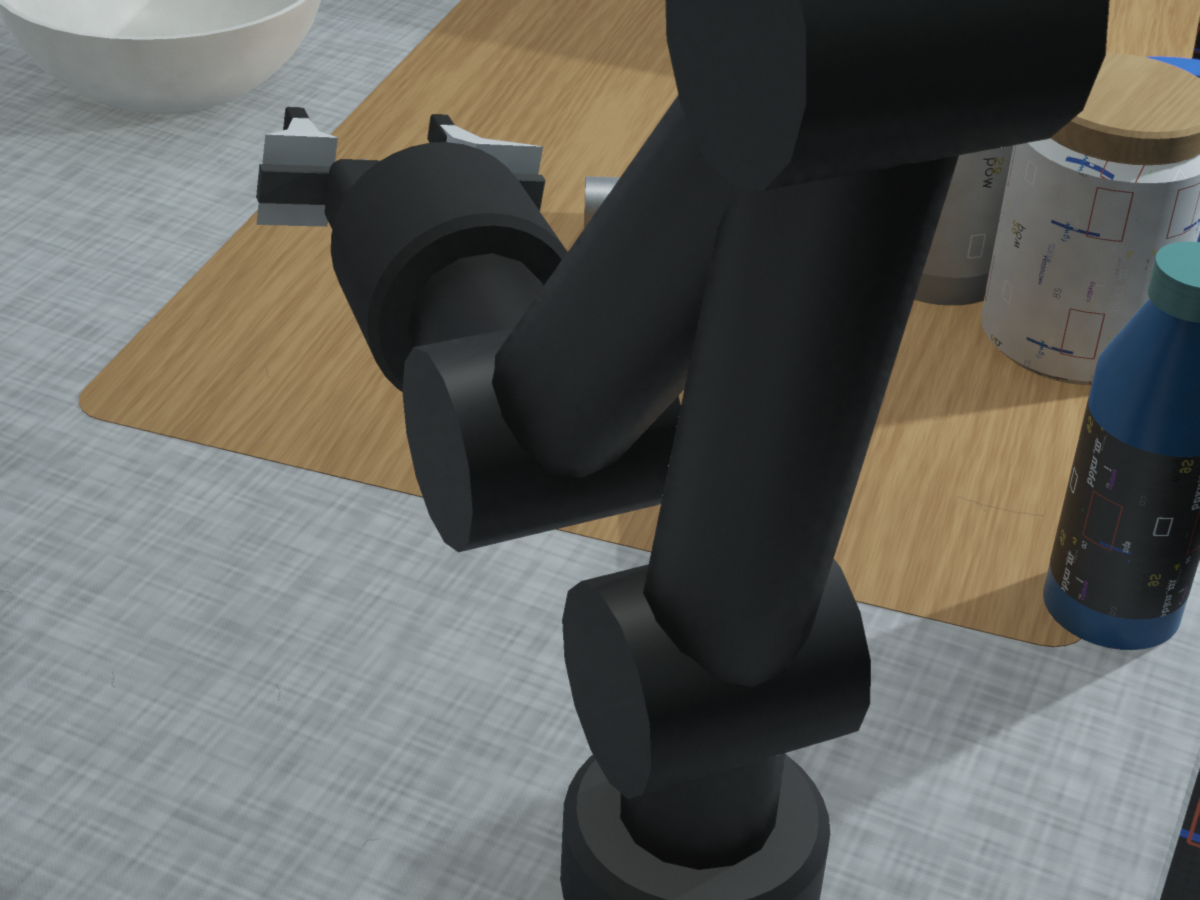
Input: How far does the camera sit from the jar at column 1094, row 218 (inches)?
Output: 30.7 inches
Input: Which is at a greater distance from the camera, point column 518, row 343 or point column 1122, row 750?
Output: point column 1122, row 750
Input: In this picture, how far from the camera is point column 579, row 669 (inches)?
Output: 21.6 inches
